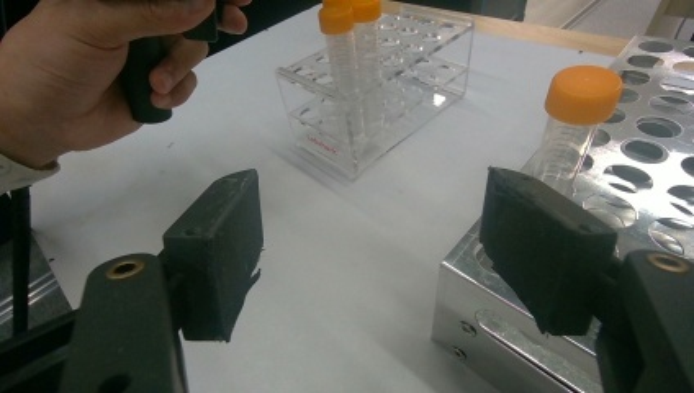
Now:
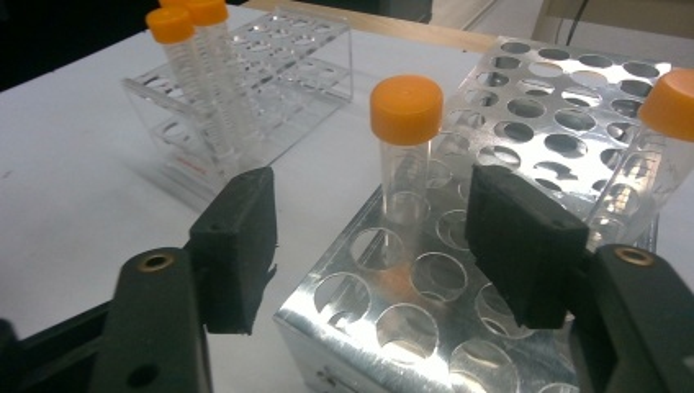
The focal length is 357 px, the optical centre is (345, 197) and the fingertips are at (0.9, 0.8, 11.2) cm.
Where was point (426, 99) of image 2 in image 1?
[606, 85]
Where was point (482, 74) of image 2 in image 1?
[618, 72]
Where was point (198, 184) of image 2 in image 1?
[325, 163]
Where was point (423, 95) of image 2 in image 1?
[603, 82]
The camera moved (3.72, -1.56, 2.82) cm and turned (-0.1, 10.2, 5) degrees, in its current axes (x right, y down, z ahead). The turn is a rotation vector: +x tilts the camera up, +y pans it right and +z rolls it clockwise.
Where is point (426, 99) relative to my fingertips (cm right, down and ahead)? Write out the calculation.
Same point in image 1: (606, 85)
Lens distortion: small
Corrected for the turn = (606, 85) rotated by (0.1, -10.2, -5) degrees = (510, 78)
Shift in x = 510 - 426 = 84 px
Pixels from centre = 510 - 345 = 165 px
Depth = (focal length × move right - pixels from centre × move ahead) / shift = (357 × 3.72 - 165 × 2.82) / 84 = (1328.04 - 465.3) / 84 = 862.74 / 84 = 10.3 cm
Right of the camera = (x - centre x) × depth / focal length = (426 - 345) × 10.3 / 357 = 2.3 cm
Down from the camera = (y - centre y) × depth / focal length = (99 - 197) × 10.3 / 357 = -2.8 cm
From the fingertips = (right, down, depth) - fingertips = (2.3, -2.8, 10.3) - (0.9, 0.8, 11.2) = (1.4, -3.6, -0.9) cm
Is that point where the fingertips would close? no
